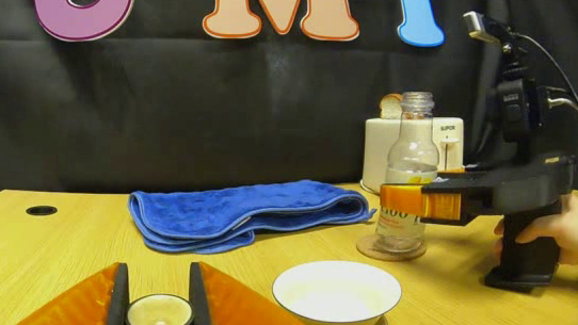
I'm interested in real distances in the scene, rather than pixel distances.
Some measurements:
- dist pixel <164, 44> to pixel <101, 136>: 24.1cm.
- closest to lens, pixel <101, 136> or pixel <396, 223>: Pixel <396, 223>.
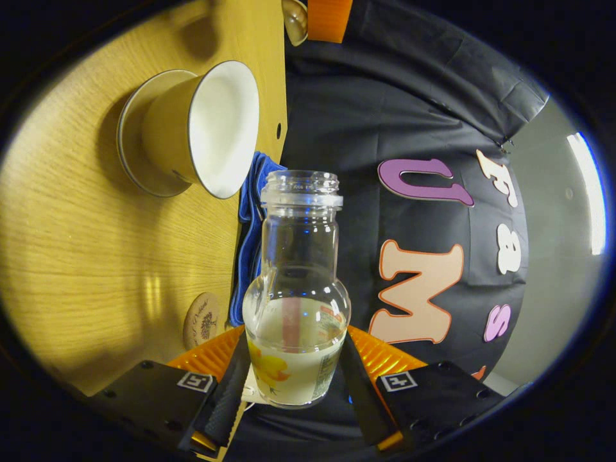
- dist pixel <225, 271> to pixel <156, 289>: 16.5cm.
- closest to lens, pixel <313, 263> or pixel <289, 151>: Pixel <313, 263>.
